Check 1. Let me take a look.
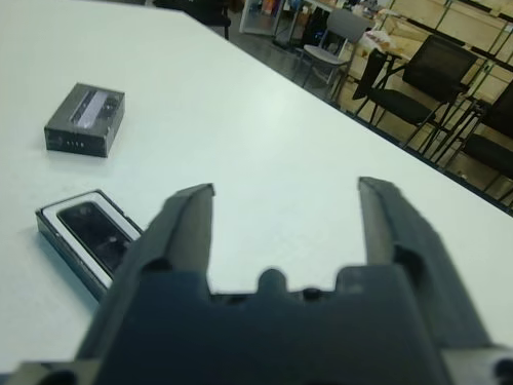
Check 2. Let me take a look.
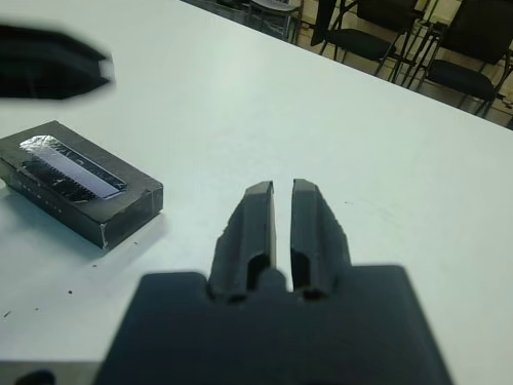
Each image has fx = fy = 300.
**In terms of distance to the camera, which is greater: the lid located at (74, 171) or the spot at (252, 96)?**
spot at (252, 96)

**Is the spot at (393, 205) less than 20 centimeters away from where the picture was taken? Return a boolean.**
False

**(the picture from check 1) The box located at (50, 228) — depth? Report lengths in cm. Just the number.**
23

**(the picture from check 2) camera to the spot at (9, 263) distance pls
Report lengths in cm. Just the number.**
19

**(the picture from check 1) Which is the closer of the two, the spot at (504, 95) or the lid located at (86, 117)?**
lid located at (86, 117)

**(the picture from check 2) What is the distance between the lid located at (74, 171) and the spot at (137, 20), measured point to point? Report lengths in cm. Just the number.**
49

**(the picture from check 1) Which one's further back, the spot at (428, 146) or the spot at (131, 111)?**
spot at (428, 146)

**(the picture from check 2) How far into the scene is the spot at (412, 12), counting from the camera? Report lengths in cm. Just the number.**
223

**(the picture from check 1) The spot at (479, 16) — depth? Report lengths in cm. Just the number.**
225

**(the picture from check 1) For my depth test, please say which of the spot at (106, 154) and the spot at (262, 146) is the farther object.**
spot at (262, 146)

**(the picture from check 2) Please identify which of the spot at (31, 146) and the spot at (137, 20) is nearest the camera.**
spot at (31, 146)

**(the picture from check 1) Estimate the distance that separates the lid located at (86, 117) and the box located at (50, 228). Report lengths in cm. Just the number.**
15

